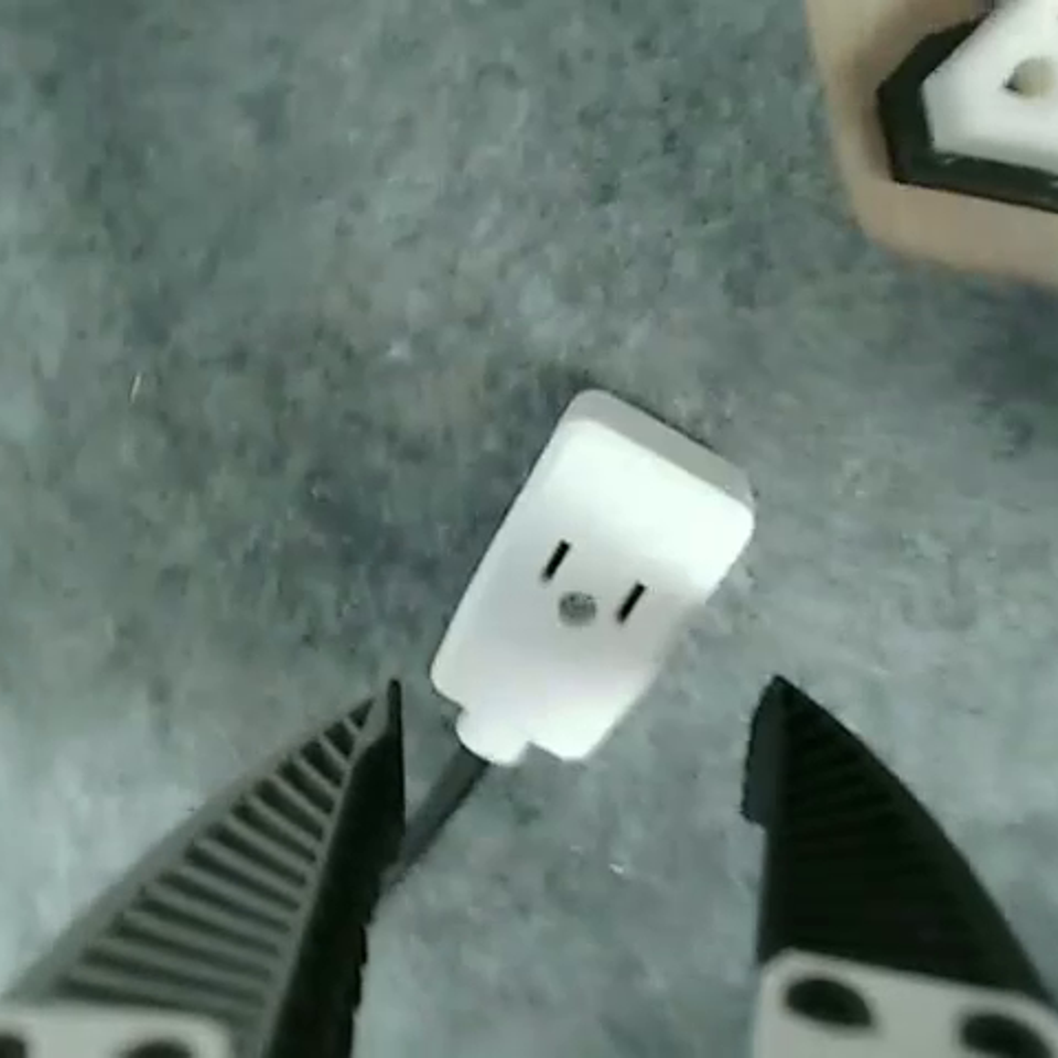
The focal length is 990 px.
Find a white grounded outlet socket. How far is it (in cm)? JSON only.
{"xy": [627, 527], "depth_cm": 13.9}
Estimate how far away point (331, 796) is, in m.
0.10
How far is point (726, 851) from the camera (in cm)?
17.2
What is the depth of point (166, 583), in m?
0.17
